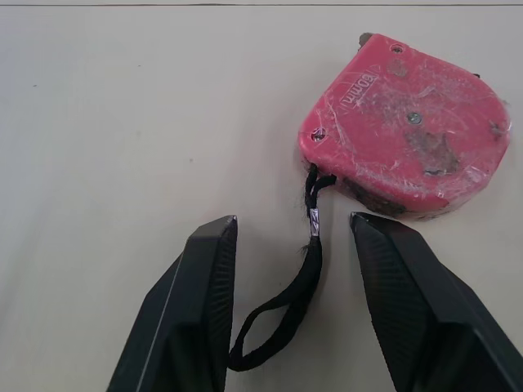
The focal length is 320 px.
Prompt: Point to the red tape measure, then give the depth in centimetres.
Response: 404,122, 10.1 centimetres

